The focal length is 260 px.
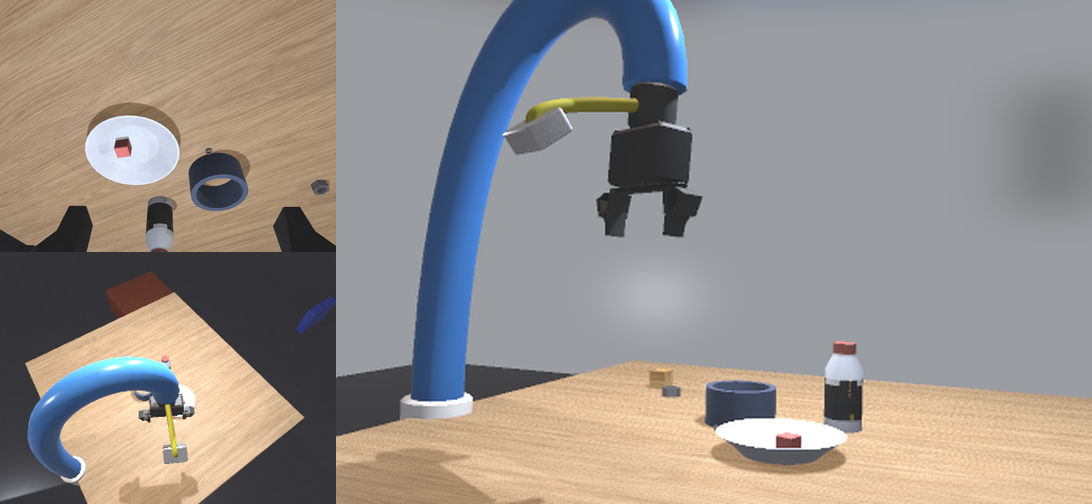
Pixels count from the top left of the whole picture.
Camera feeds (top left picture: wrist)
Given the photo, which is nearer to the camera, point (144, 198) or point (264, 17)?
point (264, 17)

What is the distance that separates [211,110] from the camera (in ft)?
1.230

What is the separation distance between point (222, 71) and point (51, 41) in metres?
0.217

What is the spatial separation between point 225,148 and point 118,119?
7.23 inches

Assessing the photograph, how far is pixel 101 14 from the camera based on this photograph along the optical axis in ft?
0.962

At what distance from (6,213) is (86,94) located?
0.346 meters

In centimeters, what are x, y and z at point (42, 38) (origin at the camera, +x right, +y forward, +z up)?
(-15.2, 30.8, 10.6)

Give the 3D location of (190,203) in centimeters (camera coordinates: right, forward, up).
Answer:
(4.4, 50.6, -15.4)

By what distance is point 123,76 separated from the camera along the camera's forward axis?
1.117 ft

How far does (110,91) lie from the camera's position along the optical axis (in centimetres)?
35.3

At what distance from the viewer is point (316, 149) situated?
0.424 meters

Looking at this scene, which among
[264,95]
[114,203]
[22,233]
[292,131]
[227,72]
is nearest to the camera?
[227,72]

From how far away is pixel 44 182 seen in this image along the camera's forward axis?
464 mm

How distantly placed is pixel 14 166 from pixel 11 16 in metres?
0.256

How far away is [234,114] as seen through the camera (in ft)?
1.244

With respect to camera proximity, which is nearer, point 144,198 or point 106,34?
point 106,34

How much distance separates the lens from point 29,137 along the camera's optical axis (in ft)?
1.312
